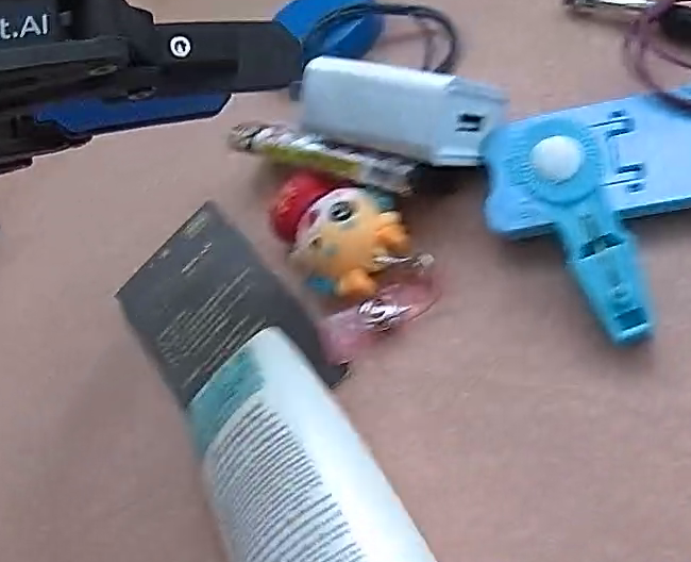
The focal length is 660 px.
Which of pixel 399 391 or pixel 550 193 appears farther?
pixel 399 391

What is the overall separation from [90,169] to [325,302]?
0.183 m

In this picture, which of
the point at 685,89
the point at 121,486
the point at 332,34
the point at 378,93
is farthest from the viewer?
the point at 332,34

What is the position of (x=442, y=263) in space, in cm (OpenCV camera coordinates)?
(2.6, -0.5, 17.3)

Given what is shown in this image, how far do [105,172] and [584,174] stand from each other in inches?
9.19

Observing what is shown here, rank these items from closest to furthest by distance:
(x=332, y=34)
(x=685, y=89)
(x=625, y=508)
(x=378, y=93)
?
(x=625, y=508) < (x=685, y=89) < (x=378, y=93) < (x=332, y=34)

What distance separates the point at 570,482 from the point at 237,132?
0.159 metres

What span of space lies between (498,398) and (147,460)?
11.6cm

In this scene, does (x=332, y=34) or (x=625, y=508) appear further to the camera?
(x=332, y=34)

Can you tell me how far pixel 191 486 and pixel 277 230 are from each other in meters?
0.081

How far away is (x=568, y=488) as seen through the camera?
0.425 feet

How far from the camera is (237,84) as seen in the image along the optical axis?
0.520 ft

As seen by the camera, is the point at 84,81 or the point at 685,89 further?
the point at 685,89

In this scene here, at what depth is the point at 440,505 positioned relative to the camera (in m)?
0.143

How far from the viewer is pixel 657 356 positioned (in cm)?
13.3

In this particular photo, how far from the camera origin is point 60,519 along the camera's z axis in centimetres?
21.2

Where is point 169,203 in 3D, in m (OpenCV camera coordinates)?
(-0.070, -0.032, 0.255)

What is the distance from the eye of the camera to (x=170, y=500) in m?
0.186

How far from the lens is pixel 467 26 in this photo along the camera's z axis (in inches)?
8.45

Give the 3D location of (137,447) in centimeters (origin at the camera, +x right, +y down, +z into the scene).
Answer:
(-6.9, 5.2, 20.4)

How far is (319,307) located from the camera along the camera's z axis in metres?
0.188

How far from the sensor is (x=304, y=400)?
0.501 feet

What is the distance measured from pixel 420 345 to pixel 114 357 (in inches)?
4.89
